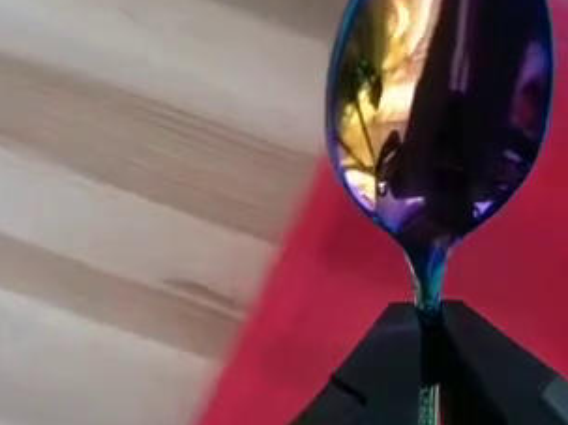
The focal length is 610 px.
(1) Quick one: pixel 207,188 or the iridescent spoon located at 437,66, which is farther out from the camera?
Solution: pixel 207,188
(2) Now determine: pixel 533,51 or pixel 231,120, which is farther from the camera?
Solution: pixel 231,120
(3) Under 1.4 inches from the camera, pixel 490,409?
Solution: no
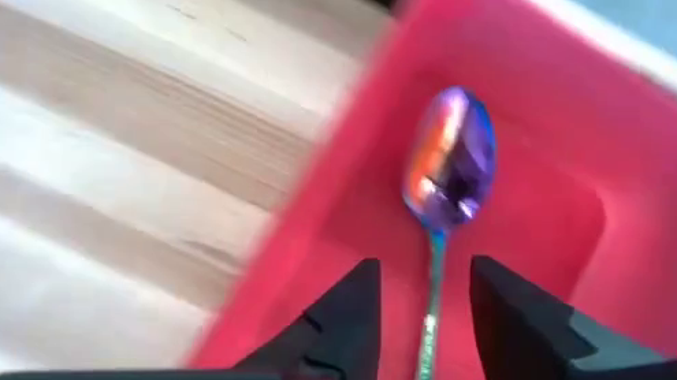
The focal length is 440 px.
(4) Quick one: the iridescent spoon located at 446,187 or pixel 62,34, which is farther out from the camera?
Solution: pixel 62,34
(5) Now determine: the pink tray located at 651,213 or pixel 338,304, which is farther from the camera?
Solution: pink tray located at 651,213
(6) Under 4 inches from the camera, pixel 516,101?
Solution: no
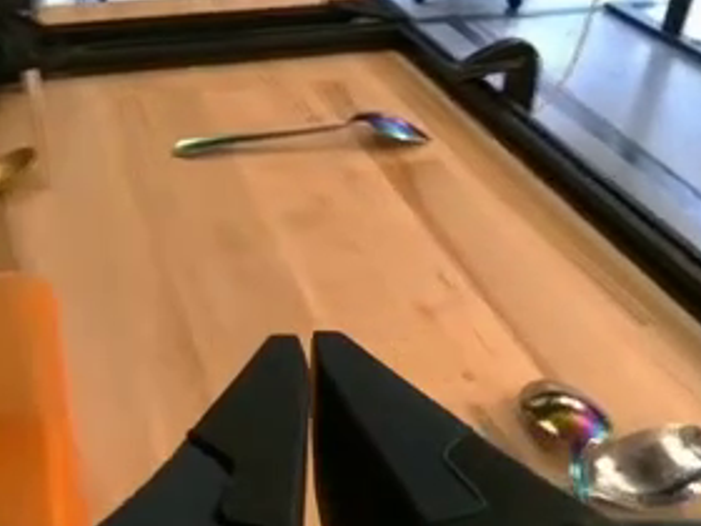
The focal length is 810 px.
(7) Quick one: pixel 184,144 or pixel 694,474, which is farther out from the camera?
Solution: pixel 184,144
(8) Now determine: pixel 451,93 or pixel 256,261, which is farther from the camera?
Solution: pixel 451,93
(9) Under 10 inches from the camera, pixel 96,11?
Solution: no
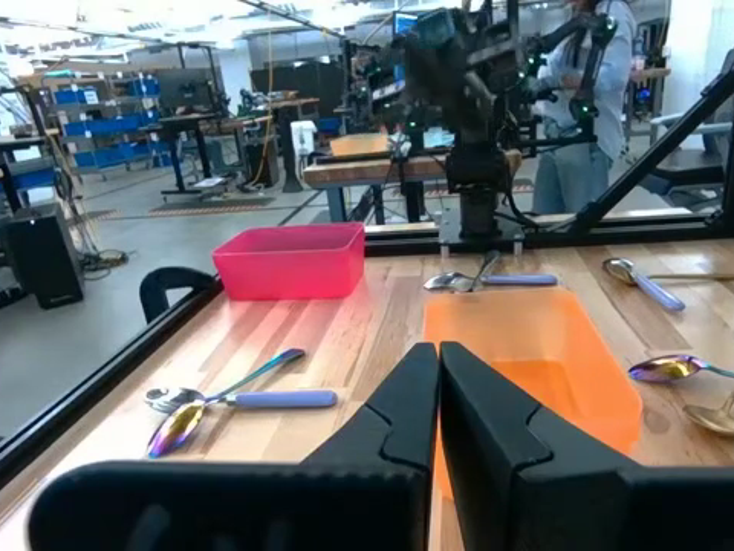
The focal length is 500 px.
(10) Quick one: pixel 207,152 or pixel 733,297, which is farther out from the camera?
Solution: pixel 207,152
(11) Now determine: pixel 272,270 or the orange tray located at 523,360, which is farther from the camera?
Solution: pixel 272,270
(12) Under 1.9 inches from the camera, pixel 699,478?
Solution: yes
